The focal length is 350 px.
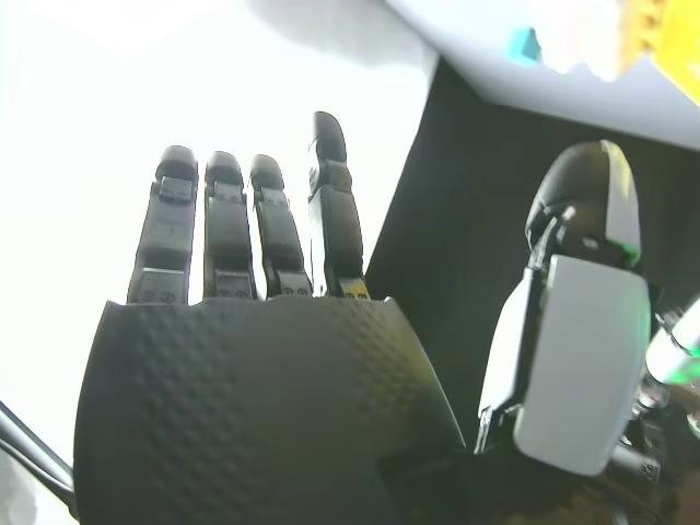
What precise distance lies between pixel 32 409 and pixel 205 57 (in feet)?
1.256

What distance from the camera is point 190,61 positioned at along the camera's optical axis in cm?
31.5

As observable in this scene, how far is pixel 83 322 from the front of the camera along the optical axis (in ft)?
1.104

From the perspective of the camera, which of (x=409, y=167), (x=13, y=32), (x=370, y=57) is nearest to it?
(x=13, y=32)

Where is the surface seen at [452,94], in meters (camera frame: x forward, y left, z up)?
(0.670, -0.197, 0.366)

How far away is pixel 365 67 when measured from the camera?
1.526 ft

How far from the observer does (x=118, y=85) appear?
0.285 metres

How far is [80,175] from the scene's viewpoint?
0.959 ft

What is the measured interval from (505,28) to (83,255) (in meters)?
0.528

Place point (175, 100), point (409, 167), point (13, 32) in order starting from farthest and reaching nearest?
point (409, 167) > point (175, 100) > point (13, 32)

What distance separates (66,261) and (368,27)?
0.440m

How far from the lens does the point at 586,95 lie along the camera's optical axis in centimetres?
55.0

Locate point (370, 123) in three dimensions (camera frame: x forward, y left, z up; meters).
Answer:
(0.519, -0.028, 0.238)

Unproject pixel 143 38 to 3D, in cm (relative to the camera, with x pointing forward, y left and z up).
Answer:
(28.3, 17.7, 20.7)

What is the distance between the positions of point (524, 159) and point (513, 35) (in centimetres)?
36.4

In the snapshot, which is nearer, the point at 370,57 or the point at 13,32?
the point at 13,32

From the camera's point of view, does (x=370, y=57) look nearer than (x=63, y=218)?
No

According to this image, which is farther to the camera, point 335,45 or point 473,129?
point 473,129

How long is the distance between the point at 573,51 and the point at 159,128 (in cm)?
38.6

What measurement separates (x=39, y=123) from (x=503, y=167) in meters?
0.749

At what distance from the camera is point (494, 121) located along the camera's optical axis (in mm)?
739

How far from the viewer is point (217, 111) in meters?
0.353

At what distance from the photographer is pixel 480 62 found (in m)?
0.541
